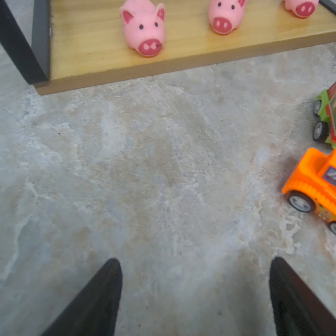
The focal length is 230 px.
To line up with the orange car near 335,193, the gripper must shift right.
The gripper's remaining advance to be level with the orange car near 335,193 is 0.028 metres.
